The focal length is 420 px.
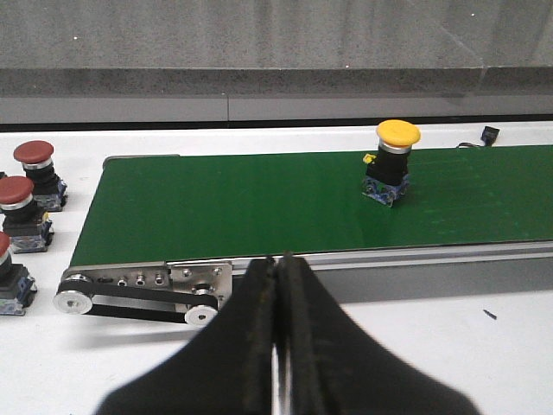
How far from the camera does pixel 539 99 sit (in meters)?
0.679

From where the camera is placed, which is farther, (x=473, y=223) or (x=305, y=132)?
(x=305, y=132)

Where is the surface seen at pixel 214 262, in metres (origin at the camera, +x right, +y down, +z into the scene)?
(-0.051, 0.060, 0.346)

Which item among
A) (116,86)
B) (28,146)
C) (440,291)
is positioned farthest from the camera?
(116,86)

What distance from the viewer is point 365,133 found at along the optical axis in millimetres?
642

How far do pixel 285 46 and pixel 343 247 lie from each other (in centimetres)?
40.0

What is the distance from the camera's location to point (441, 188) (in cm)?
42.8

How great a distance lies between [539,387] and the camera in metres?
0.343

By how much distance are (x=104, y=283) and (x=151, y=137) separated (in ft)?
1.042

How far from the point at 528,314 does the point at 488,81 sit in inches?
14.71

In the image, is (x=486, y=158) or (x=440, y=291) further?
(x=486, y=158)

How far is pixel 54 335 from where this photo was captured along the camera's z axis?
14.25 inches

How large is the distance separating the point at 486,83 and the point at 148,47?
503mm

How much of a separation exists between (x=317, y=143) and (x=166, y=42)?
0.273 m

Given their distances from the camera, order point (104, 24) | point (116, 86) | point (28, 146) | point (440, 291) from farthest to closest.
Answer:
point (104, 24), point (116, 86), point (28, 146), point (440, 291)

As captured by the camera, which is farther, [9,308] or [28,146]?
[28,146]

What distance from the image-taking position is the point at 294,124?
66.0 centimetres

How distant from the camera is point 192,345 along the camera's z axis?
0.237ft

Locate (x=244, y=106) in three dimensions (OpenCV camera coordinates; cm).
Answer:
(-4.8, -12.1, 63.0)

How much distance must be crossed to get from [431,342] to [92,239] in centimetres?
30.3

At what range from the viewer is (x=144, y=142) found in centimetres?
60.0

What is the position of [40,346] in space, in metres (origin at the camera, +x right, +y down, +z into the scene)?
(-0.197, 0.131, 0.354)

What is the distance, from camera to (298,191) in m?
0.418
